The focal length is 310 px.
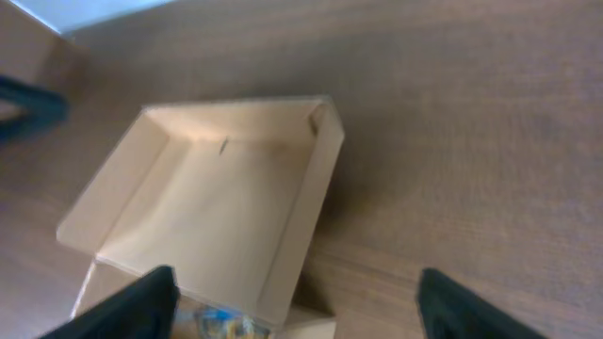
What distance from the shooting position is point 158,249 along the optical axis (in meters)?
0.24

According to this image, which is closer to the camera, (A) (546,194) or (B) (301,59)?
(A) (546,194)

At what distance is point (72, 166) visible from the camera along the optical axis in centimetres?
54.0

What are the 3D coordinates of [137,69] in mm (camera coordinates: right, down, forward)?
(-296, -182, 557)

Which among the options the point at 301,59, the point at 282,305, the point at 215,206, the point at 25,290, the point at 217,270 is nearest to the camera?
the point at 282,305

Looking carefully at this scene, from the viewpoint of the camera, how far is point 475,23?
286 millimetres

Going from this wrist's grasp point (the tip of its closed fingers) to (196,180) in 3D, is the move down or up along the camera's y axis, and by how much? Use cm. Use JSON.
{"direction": "up", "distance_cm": 2.4}

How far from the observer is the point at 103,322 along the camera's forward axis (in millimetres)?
60

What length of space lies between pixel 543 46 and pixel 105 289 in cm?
42.7

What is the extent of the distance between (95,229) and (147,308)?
232mm

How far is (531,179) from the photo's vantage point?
0.22 metres

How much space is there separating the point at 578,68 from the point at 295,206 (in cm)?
24.5

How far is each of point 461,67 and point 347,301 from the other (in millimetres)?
231

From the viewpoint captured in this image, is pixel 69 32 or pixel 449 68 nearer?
pixel 449 68

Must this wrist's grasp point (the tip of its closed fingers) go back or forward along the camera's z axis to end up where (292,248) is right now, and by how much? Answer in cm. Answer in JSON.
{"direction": "forward", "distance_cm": 9.3}

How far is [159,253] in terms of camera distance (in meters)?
0.23

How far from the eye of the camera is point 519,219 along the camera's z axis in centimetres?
21.8

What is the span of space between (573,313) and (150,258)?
291mm

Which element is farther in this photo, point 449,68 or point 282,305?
point 449,68

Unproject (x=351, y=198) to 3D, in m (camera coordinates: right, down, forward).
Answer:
(0.049, 0.027, 0.281)

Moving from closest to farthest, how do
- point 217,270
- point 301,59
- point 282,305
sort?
point 282,305
point 217,270
point 301,59

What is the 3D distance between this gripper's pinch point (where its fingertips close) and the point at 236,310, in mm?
109

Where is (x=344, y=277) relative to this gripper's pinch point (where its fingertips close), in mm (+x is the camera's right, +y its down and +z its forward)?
(39, 58, 165)

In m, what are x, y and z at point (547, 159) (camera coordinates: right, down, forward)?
(0.183, -0.006, 0.223)

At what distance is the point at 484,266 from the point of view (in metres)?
0.22

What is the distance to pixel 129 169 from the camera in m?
0.28

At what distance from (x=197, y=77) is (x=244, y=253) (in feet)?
1.12
